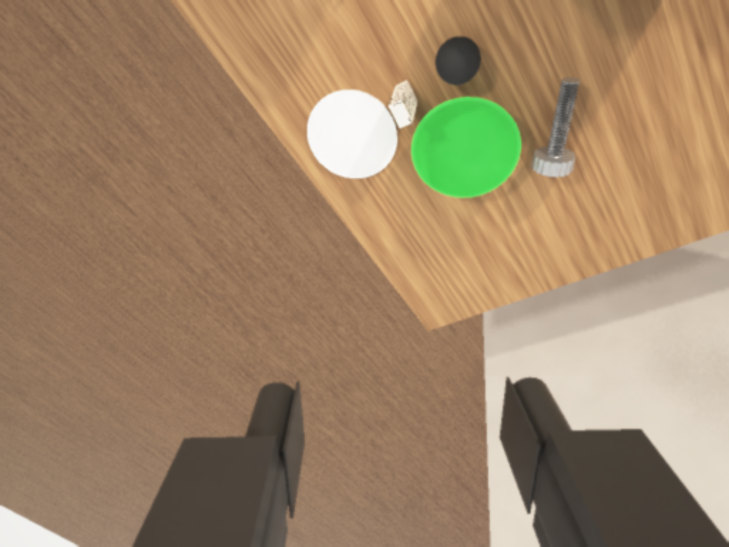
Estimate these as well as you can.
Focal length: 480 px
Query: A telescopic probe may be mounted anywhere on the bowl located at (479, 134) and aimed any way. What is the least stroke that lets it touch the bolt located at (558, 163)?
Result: 16 millimeters
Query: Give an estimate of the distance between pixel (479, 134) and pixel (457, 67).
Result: 87 millimeters
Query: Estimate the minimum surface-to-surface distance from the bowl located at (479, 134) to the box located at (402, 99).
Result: 10 millimeters
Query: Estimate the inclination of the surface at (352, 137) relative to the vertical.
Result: 90 degrees
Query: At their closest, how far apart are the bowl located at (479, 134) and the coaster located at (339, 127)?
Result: 26 millimeters
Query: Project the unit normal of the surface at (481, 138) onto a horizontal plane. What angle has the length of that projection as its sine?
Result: 0 degrees
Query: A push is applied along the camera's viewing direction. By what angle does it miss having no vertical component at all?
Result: 49 degrees
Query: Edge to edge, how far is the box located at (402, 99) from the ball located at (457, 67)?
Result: 32 millimeters
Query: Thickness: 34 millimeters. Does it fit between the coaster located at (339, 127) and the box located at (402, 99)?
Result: no
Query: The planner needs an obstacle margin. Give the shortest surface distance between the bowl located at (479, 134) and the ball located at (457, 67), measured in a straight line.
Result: 11 millimeters
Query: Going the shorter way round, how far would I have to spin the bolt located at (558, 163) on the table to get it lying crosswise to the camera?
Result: 87 degrees
